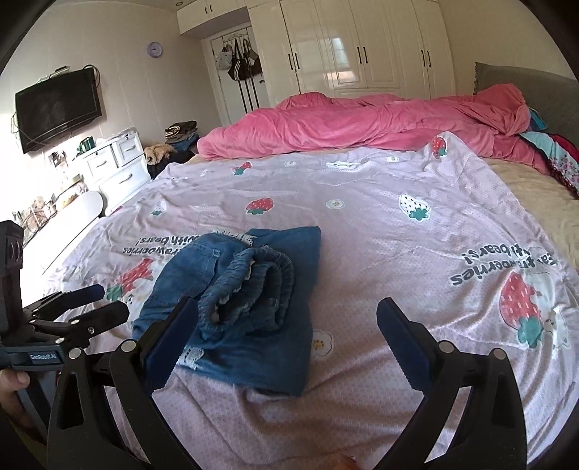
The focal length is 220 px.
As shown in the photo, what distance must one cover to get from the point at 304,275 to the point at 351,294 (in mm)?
59

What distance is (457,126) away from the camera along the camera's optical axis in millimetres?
595

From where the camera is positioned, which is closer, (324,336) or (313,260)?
(324,336)

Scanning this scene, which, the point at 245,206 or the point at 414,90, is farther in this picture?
the point at 414,90

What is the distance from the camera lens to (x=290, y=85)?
86.00 inches

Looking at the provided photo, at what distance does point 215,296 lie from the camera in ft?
0.612

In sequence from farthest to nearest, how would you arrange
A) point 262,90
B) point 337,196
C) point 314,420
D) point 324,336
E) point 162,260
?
point 262,90, point 337,196, point 162,260, point 324,336, point 314,420

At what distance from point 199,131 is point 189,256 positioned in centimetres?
277.3

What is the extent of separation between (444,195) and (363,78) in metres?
2.438

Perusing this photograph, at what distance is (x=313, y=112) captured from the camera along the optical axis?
78.4cm

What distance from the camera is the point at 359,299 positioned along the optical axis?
0.230 m

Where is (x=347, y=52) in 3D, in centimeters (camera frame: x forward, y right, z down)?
(178.6, 67.7, -210.1)

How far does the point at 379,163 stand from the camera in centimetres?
50.3

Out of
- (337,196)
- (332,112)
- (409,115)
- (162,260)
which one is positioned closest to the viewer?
(162,260)

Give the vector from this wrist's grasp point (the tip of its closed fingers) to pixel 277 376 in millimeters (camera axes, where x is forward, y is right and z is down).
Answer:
(28, -10, 77)

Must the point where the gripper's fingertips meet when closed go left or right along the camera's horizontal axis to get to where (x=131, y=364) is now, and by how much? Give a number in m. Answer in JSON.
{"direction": "left", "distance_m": 0.054}

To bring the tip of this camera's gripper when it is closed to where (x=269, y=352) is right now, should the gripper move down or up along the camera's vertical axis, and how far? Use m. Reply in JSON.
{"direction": "down", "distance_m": 0.064}

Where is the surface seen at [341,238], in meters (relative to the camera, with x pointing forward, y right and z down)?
(0.325, 0.081, 0.000)

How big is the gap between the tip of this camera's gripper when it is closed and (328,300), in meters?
0.125

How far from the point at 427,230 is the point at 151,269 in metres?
0.472

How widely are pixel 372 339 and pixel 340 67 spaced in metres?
2.741

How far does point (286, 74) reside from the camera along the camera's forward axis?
2.095 metres

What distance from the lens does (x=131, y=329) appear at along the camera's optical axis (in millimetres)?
232

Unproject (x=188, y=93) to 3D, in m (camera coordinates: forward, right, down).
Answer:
(2.252, -1.305, -1.912)

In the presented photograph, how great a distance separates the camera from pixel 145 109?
1.640m

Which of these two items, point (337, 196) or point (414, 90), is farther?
point (414, 90)

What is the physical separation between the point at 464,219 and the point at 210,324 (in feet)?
1.269
